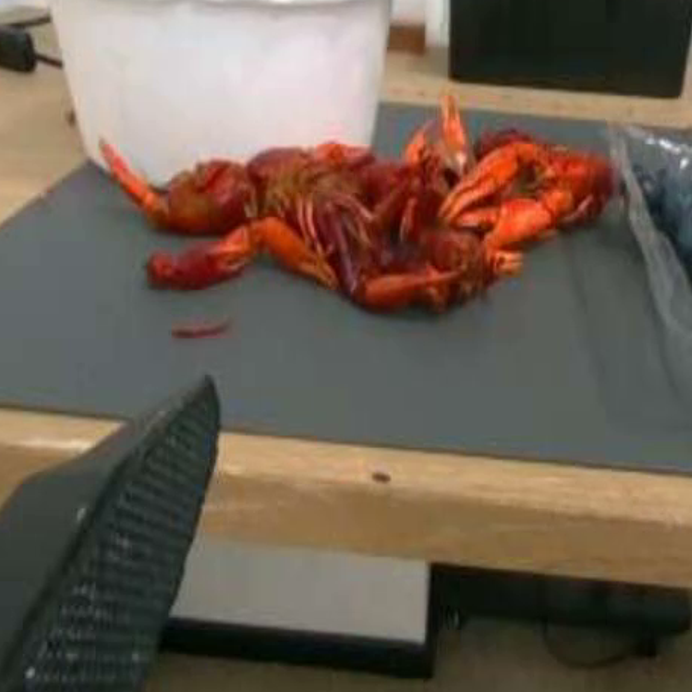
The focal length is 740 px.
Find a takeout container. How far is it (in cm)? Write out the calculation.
Location: (204, 46)
Edges: (64, 60), (383, 60)
Size in pixels = 383 - 64 = 319 px
Real size ≈ 18.3 cm
Depth = focal length * real size / size in pixels = 740 * 18.3 / 319 = 42.5 cm
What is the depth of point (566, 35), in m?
0.697
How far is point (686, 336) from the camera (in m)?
0.273
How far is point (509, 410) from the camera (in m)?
0.286
